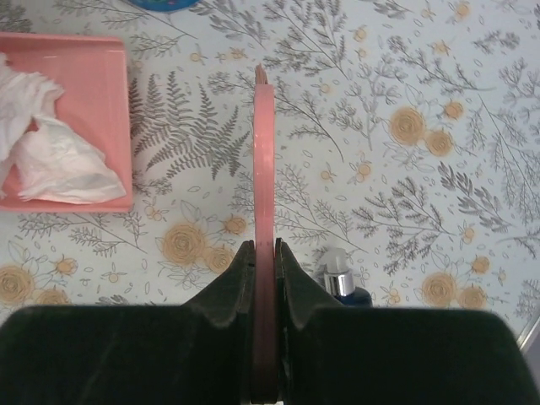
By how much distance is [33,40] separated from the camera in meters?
0.282

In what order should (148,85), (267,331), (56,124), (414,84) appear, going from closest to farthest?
(267,331)
(56,124)
(148,85)
(414,84)

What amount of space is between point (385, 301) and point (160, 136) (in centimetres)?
29.2

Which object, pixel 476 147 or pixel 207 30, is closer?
pixel 207 30

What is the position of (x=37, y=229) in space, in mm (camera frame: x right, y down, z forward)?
(-230, 23, 323)

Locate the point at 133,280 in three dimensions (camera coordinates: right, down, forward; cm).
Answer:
(-13.8, 7.5, 33.4)

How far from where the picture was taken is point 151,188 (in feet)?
1.087

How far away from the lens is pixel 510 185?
36.4cm

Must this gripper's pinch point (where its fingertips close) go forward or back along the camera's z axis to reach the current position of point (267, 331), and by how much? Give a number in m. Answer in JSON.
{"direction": "back", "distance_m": 0.047}

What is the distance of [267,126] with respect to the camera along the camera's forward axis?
149 millimetres

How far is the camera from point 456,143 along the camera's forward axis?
0.357 metres

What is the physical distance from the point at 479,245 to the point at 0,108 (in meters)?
0.488

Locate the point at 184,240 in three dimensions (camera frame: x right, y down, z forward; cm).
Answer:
(-8.7, 3.5, 33.6)

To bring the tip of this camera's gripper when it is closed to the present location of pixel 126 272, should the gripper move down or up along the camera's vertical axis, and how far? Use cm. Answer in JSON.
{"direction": "down", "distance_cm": 4.8}

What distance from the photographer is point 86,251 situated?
32.9cm

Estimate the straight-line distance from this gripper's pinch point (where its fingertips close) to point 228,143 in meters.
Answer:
0.208

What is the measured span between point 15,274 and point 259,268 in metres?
0.329

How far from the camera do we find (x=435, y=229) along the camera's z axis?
359 millimetres

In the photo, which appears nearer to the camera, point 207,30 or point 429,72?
point 207,30

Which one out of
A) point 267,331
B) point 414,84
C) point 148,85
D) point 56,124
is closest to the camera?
point 267,331

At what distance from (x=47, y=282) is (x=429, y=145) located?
1.370 feet

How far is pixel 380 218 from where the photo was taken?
35.3cm

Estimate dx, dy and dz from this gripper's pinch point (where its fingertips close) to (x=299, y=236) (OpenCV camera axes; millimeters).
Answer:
(31, 13, 197)

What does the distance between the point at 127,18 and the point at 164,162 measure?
0.146 metres

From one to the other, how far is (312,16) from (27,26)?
0.278 metres

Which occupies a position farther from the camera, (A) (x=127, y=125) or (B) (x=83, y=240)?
(B) (x=83, y=240)

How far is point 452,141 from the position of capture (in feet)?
1.168
